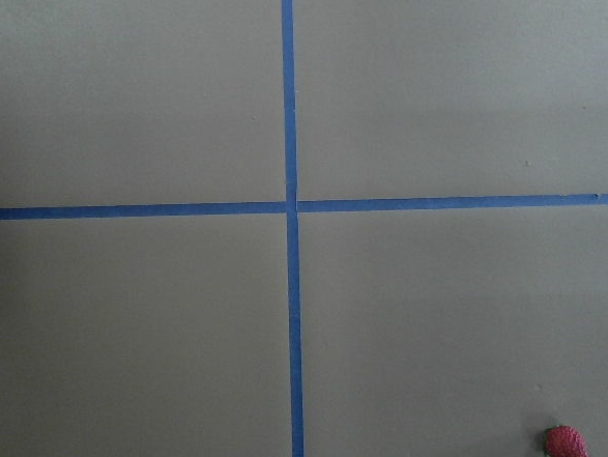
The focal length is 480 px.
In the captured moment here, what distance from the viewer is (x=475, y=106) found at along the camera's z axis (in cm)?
42.0

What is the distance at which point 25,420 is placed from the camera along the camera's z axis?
40.6 centimetres

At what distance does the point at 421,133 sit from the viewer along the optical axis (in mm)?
419

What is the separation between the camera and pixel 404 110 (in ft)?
1.378

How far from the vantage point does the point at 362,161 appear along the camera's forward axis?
418 mm

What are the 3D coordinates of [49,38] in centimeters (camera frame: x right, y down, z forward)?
(-22.3, -16.6, 42.4)

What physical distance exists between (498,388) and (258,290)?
0.724ft

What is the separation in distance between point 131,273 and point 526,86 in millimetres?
380

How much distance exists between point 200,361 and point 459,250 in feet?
0.788

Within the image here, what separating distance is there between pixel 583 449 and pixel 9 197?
51.9cm

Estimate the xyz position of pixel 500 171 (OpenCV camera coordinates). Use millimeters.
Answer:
(172, -50, 417)

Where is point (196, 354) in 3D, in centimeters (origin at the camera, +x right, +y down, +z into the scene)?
(-9.1, 10.7, 40.9)

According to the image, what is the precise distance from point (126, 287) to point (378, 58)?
11.58 inches

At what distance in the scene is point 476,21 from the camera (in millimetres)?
424

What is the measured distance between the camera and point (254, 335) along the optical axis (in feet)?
1.343

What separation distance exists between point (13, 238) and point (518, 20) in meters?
0.479

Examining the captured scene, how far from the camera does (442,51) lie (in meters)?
0.423

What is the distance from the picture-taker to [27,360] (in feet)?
1.340
